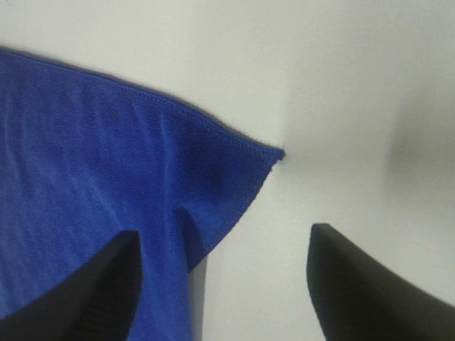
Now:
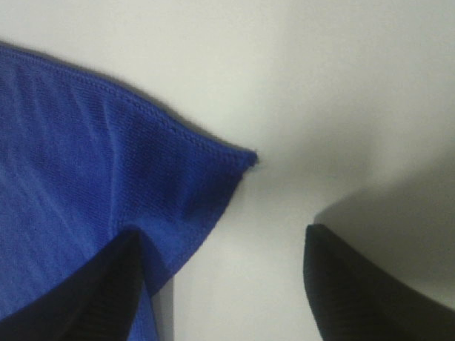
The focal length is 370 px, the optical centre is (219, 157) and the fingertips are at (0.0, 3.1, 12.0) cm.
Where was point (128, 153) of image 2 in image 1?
[182, 151]
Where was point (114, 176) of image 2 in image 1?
[168, 170]
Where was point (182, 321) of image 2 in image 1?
[213, 293]
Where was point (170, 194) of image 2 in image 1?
[215, 182]
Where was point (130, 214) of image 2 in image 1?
[184, 197]
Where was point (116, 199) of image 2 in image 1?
[172, 186]
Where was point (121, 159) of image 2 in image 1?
[177, 155]
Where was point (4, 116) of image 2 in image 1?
[63, 125]
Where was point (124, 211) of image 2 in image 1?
[179, 195]
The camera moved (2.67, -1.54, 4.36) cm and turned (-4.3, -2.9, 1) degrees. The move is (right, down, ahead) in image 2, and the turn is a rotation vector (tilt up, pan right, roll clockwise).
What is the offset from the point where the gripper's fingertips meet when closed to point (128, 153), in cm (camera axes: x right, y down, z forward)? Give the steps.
In image 1: (182, 151)
Lens distortion: small
Corrected for the turn = (182, 151) rotated by (4.3, 2.9, -1) degrees = (200, 124)
Parallax in x = 200 − 128 = 72 px
Pixels from centre = 200 − 219 = -19 px
Depth = (focal length × move right − pixels from centre × move ahead) / parallax = (370 × 2.67 − (-19) × 4.36) / 72 = (987.9 − (-82.84)) / 72 = 1070.74 / 72 = 14.9 cm
Right of the camera = (x − centre x) × depth / focal length = (128 − 219) × 14.9 / 370 = -3.7 cm
Down from the camera = (y − centre y) × depth / focal length = (153 − 157) × 14.9 / 370 = -0.2 cm
From the fingertips = (right, down, depth) − fingertips = (-3.7, -0.2, 14.9) − (0.0, 3.1, 12.0) = (-3.7, -3.3, 2.9) cm
Between the fingers? no
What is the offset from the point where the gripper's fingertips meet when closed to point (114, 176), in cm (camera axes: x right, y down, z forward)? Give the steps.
In image 1: (168, 170)
Lens distortion: small
Corrected for the turn = (168, 170) rotated by (4.3, 2.9, -1) degrees = (187, 143)
Parallax in x = 187 − 114 = 73 px
Pixels from centre = 187 − 219 = -32 px
Depth = (focal length × move right − pixels from centre × move ahead) / parallax = (370 × 2.67 − (-32) × 4.36) / 73 = (987.9 − (-139.52)) / 73 = 1127.42 / 73 = 15.4 cm
Right of the camera = (x − centre x) × depth / focal length = (114 − 219) × 15.4 / 370 = -4.4 cm
Down from the camera = (y − centre y) × depth / focal length = (176 − 157) × 15.4 / 370 = 0.8 cm
From the fingertips = (right, down, depth) − fingertips = (-4.4, 0.8, 15.4) − (0.0, 3.1, 12.0) = (-4.4, -2.3, 3.4) cm
Between the fingers? no
